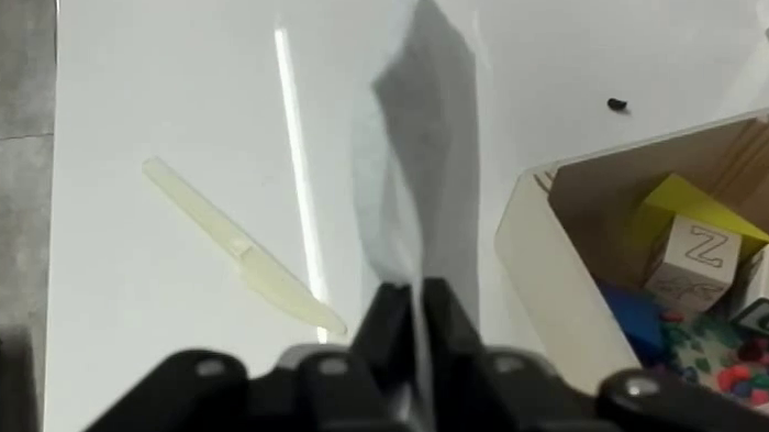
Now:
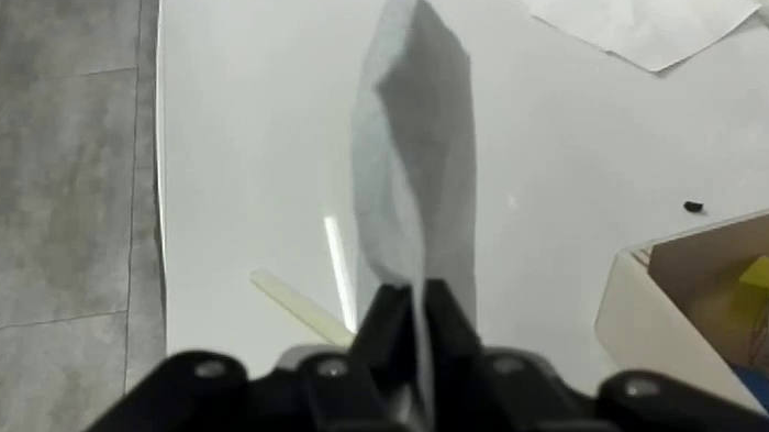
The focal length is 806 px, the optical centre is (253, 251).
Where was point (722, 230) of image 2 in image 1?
[633, 151]
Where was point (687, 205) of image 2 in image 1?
[610, 102]
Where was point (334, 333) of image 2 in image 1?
[228, 237]
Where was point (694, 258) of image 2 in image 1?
[602, 178]
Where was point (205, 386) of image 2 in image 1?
on the gripper
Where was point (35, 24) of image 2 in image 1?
out of view
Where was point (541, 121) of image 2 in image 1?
out of view
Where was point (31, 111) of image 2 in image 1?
out of view
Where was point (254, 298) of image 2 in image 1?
[147, 190]
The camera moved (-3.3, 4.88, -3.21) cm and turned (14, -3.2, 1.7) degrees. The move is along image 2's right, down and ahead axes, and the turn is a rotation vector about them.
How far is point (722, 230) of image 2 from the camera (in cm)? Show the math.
In image 1: (633, 151)
Lens distortion: small
Without the rotation = (633, 151) rotated by (-14, 3.2, -1.7) degrees = (689, 337)
Shift in y = 337 − 230 = 107 px
Pixels from centre = 337 − 251 = 86 px
Depth = (focal length × move down − pixels from centre × move ahead) ÷ shift = (806 × 4.88 − 86 × (-3.21)) ÷ 107 = (3933.28 − (-276.06)) ÷ 107 = 4209.34 ÷ 107 = 39.3 cm
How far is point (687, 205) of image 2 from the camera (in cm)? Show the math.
In image 1: (610, 102)
Lens distortion: small
Without the rotation = (610, 102) rotated by (-14, 3.2, -1.7) degrees = (657, 288)
Shift in y = 288 − 205 = 83 px
Pixels from centre = 288 − 251 = 37 px
Depth = (focal length × move down − pixels from centre × move ahead) ÷ shift = (806 × 4.88 − 37 × (-3.21)) ÷ 83 = (3933.28 − (-118.77)) ÷ 83 = 4052.05 ÷ 83 = 48.8 cm
